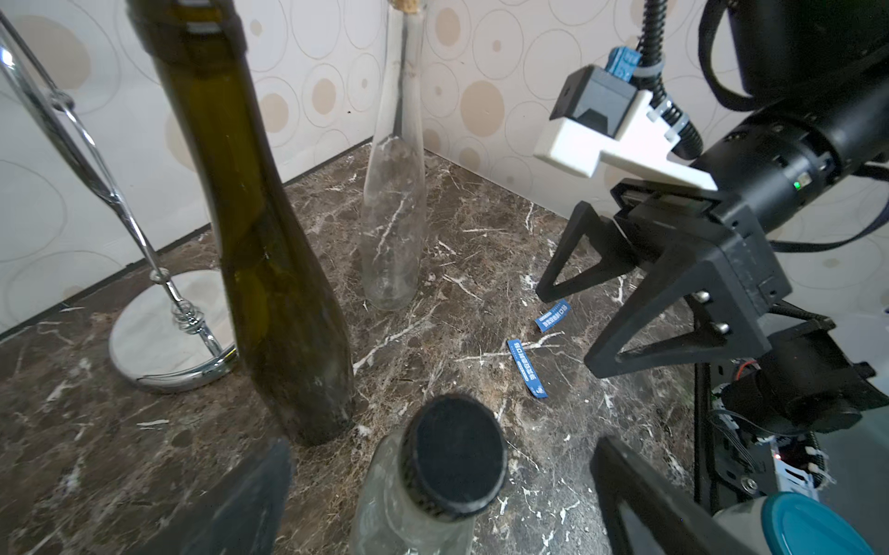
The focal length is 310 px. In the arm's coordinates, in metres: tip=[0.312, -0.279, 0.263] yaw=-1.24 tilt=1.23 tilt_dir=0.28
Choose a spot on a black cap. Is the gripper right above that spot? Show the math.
Black cap: at (452, 455)
Where the gripper would land: (441, 451)
Error right in the image: about 0.000 m
Error up in the image: about -0.005 m
Image right, in the arm's axes = (cos(yaw), sin(yaw)) = (cos(-1.24), sin(-1.24)) = (0.325, -0.946)
Image up, in the arm's axes = (-sin(yaw), cos(yaw)) = (0.946, 0.325)
Move = error right * image right + error up * image up = 0.000 * (0.325, -0.946) + (-0.005) * (0.946, 0.325) = (-0.005, -0.002) m
Goal = tip + move = (0.312, -0.279) + (-0.005, -0.002) = (0.307, -0.281) m
Distance to move = sqrt((-0.005)^2 + (-0.002)^2) = 0.005 m
Lined up (within 0.02 m)? 0.005 < 0.02, so yes
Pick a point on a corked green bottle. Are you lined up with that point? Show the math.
Corked green bottle: at (291, 338)
Where the gripper would land: (441, 451)
Error right in the image: about -0.080 m
Error up in the image: about 0.074 m
Image right, in the arm's axes = (cos(yaw), sin(yaw)) = (cos(-1.24), sin(-1.24)) = (0.325, -0.946)
Image up, in the arm's axes = (-sin(yaw), cos(yaw)) = (0.946, 0.325)
Move = error right * image right + error up * image up = -0.080 * (0.325, -0.946) + 0.074 * (0.946, 0.325) = (0.044, 0.100) m
Goal = tip + move = (0.312, -0.279) + (0.044, 0.100) = (0.356, -0.179) m
Distance to move = sqrt(0.044^2 + 0.100^2) = 0.109 m
Lined up (within 0.02 m)? 0.109 >= 0.02, so no
